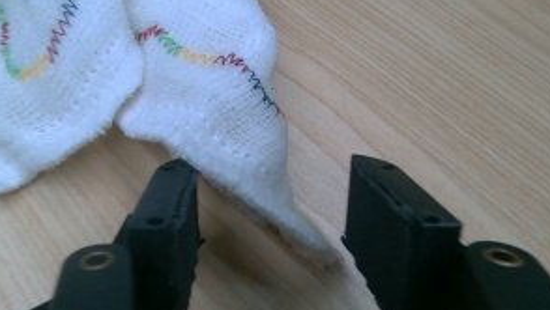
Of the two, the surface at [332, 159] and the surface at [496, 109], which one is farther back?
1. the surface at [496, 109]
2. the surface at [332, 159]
1.
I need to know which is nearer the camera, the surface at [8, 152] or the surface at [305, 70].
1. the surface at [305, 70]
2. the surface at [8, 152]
2.
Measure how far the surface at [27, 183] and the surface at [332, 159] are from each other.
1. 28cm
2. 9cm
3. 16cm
2.
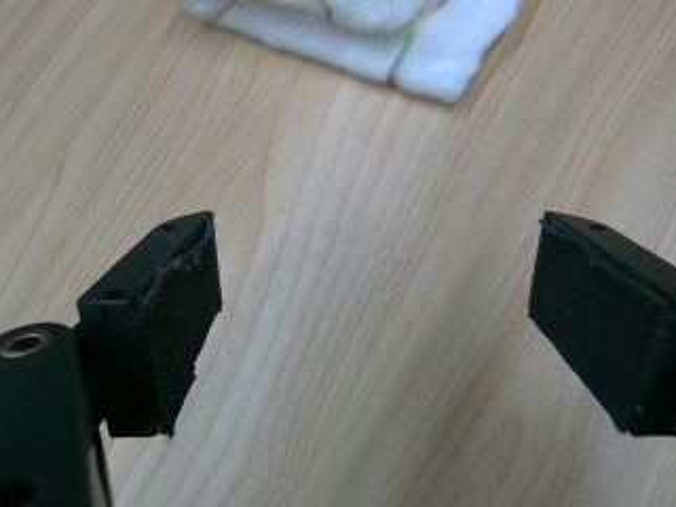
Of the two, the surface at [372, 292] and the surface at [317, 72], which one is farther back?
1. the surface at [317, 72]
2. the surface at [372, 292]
1.
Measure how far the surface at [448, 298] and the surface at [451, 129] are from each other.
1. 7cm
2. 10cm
1.
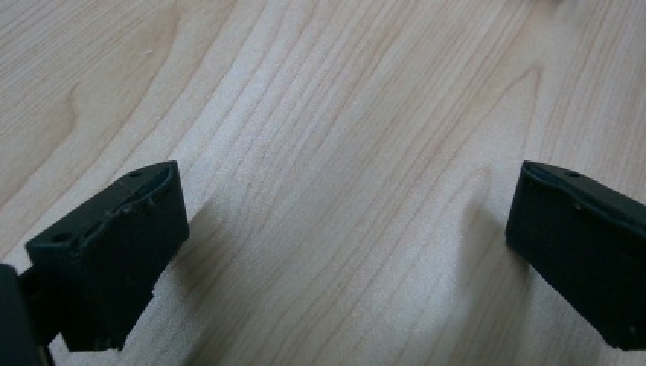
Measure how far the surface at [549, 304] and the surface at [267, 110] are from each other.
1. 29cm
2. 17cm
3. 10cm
3.
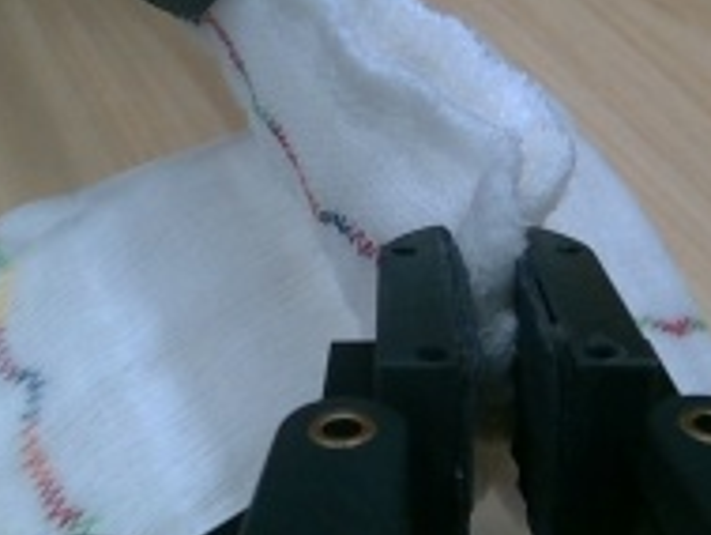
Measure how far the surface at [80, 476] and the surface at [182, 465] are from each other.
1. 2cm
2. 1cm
1.
